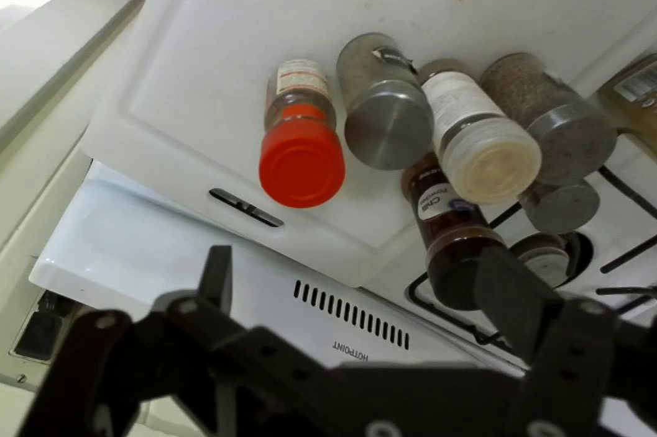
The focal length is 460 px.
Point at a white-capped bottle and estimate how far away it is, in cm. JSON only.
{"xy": [472, 126], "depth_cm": 23.5}
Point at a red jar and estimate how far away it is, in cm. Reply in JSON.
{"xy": [301, 99], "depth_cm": 25.1}
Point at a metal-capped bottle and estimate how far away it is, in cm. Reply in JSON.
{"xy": [387, 102], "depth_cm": 22.2}
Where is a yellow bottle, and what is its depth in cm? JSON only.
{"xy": [640, 89], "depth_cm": 31.9}
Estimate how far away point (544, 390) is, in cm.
7.8
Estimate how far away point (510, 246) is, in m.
0.43
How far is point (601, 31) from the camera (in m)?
0.29
